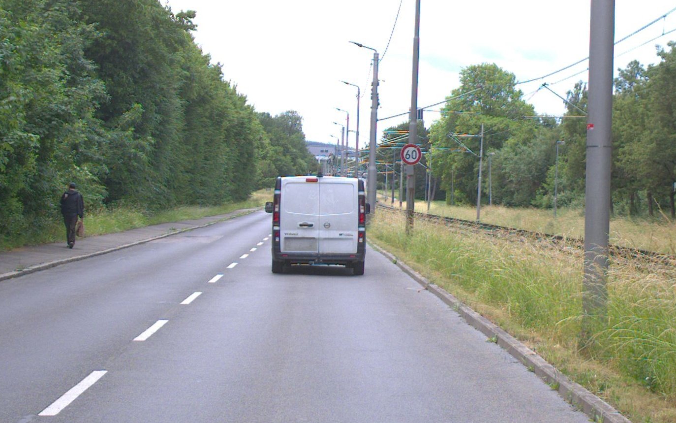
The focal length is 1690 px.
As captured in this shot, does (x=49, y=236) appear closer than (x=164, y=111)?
Yes

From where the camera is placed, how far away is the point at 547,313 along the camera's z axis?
19.1m

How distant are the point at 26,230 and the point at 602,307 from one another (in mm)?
27615

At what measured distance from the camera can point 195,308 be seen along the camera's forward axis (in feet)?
71.1

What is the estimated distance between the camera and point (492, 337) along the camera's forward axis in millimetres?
18179

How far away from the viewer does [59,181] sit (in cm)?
4313

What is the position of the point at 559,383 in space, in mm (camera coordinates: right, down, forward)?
(1803, 1389, 13716)

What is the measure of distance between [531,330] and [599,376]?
181 inches

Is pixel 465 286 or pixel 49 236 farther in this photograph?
pixel 49 236

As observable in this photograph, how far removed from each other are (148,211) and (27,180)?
28.0 meters

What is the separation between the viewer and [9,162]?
3404 centimetres

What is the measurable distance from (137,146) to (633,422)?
56399mm

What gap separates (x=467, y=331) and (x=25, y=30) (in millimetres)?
20607

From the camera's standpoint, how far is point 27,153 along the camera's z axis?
38.4m

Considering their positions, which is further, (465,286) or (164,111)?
(164,111)

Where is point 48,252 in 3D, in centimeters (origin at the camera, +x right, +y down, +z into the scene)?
(-653, 93, 3814)

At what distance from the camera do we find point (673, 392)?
11999 mm

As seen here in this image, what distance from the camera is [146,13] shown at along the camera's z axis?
2912 inches

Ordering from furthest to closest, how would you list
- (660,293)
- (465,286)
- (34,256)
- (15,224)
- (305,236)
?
(15,224), (34,256), (305,236), (465,286), (660,293)

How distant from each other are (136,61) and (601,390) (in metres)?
63.8

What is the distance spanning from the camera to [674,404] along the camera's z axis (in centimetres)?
1145

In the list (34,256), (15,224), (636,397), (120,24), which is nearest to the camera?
(636,397)

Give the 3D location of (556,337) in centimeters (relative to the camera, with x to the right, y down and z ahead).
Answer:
(233, 133, 1799)
